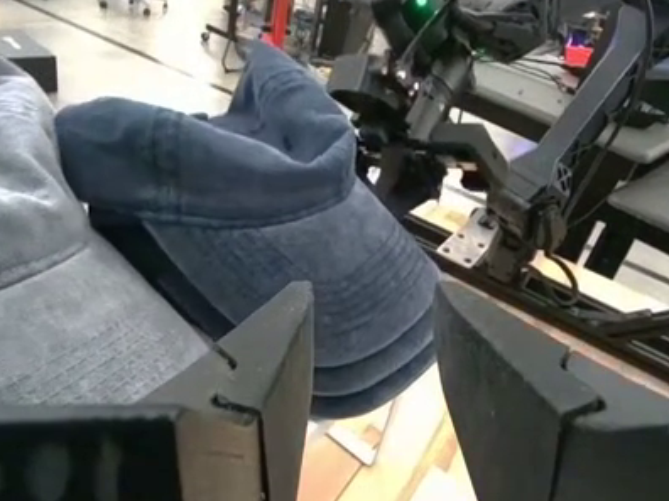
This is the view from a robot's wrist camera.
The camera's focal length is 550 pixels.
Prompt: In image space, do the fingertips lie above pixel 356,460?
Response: Yes.

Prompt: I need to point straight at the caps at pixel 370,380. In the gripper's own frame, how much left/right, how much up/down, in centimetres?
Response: Right by 1.2 centimetres, then down by 11.9 centimetres.

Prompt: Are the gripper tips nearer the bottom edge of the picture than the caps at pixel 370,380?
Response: No.

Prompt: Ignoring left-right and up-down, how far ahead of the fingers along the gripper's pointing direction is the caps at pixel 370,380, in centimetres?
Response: Roughly 13.1 centimetres.

